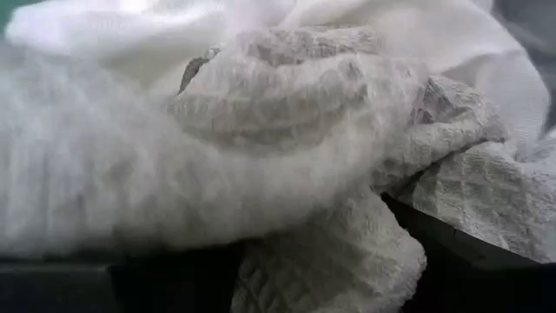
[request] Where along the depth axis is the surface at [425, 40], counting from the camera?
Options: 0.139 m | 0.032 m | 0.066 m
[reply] 0.139 m
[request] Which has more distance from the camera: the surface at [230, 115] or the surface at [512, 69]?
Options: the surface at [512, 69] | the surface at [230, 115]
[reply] the surface at [512, 69]
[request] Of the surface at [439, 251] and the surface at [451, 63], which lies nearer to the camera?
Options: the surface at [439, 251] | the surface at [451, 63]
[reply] the surface at [439, 251]
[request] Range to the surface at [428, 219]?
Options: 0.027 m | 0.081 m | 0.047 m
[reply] 0.081 m
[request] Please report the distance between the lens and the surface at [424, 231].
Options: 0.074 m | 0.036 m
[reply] 0.074 m
